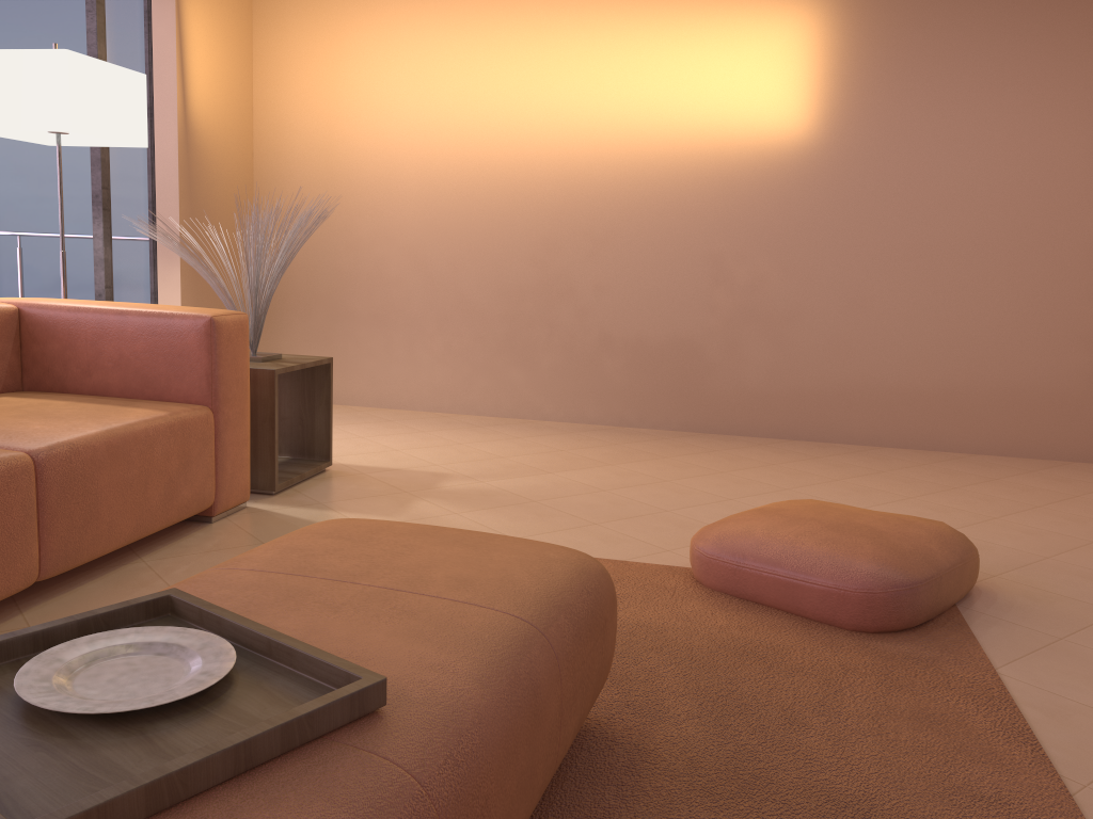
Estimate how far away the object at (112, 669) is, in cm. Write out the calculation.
Endpoints: (15, 687), (235, 651)
Real size ≈ 26.4 cm
Size in pixels = √((235 - 15)² + (687 - 651)²) = 223 px
Focal length ≈ 950 px
Distance = focal length · real size / size in pixels = 950 · 26.4 / 223 = 112.5 cm
